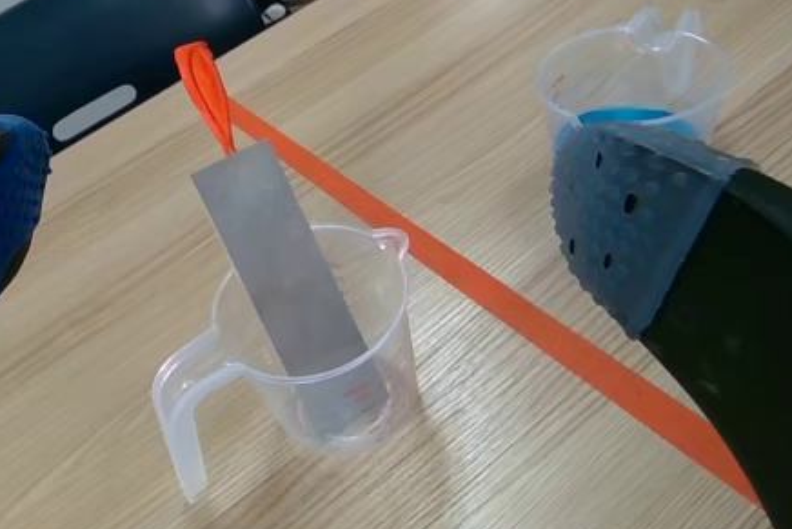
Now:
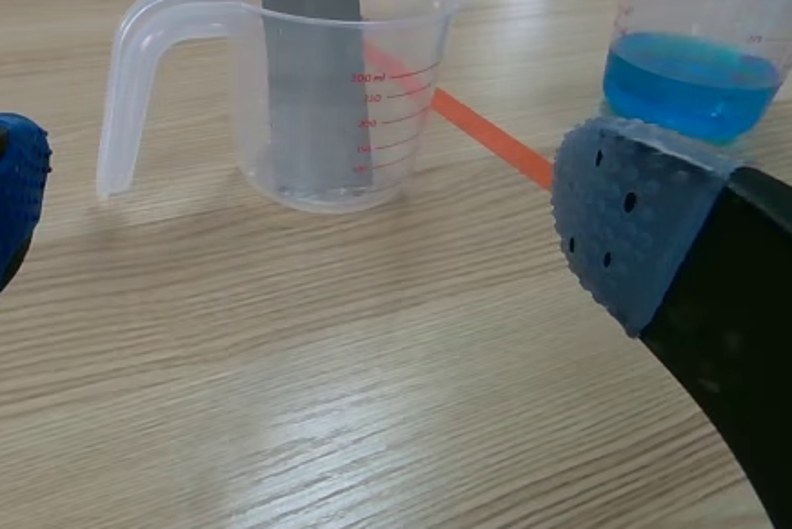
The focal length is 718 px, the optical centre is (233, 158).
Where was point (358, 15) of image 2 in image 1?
[330, 273]
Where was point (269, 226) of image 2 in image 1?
[323, 475]
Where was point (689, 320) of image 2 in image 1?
on the gripper
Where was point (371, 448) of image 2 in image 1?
out of view
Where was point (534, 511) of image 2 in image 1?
out of view
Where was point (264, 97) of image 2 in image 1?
[282, 409]
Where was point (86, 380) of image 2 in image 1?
out of view
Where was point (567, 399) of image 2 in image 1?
out of view
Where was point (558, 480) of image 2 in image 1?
out of view
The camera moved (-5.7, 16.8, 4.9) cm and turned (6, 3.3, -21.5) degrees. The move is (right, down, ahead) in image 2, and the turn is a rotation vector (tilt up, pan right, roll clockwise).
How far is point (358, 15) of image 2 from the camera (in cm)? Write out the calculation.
Match in image 1: (330, 273)
Lens distortion: small
With the camera's turn undone = (330, 273) rotated by (-6, -3.3, 21.5) degrees = (227, 370)
Disparity in y = 370 - 15 = 355 px
Pixels from centre = 370 - 158 = 212 px
Depth = (focal length × move down - pixels from centre × move ahead) / disparity = (718 × 16.8 - 212 × 4.9) / 355 = (12062.4 - 1038.8) / 355 = 11023.6 / 355 = 31.1 cm
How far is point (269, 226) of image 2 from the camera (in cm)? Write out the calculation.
Match in image 1: (323, 475)
Lens distortion: small
With the camera's turn undone = (323, 475) rotated by (-6, -3.3, 21.5) degrees = (143, 572)
Disparity in y = 572 - 226 = 346 px
Pixels from centre = 572 - 158 = 414 px
Depth = (focal length × move down - pixels from centre × move ahead) / disparity = (718 × 16.8 - 414 × 4.9) / 346 = (12062.4 - 2028.6) / 346 = 10033.8 / 346 = 29.0 cm
